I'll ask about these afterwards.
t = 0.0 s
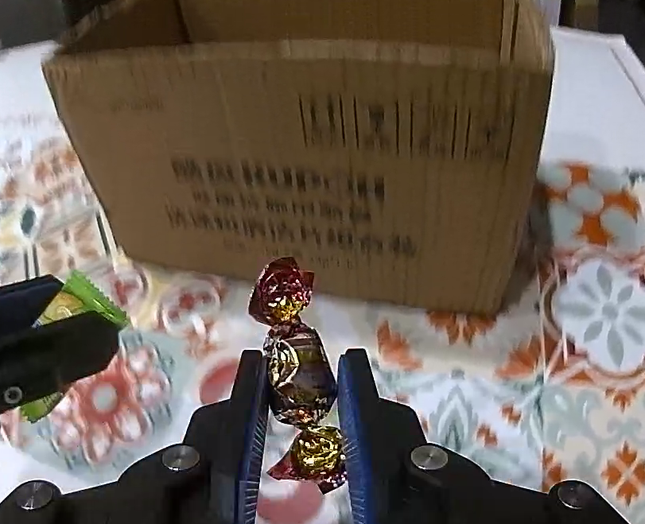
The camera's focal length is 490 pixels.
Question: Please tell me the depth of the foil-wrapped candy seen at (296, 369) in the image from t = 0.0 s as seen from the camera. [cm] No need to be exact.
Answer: 12cm

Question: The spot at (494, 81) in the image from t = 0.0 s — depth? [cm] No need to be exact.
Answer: 15cm

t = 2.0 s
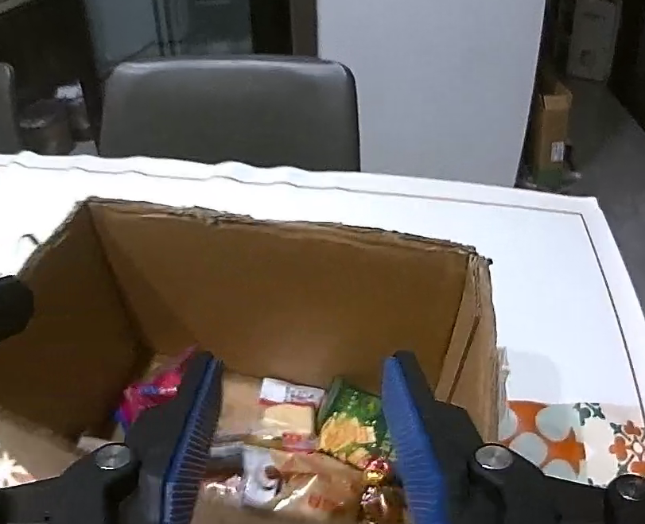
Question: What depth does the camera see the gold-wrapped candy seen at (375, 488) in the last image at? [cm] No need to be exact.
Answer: 25cm

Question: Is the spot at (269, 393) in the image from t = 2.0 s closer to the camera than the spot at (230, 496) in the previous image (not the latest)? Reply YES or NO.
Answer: NO

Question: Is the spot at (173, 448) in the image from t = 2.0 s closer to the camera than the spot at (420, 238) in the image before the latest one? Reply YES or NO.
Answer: YES

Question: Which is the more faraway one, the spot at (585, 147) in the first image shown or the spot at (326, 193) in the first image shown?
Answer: the spot at (585, 147) in the first image shown

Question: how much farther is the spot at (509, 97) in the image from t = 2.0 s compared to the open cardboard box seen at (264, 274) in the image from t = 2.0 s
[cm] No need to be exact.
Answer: 95cm

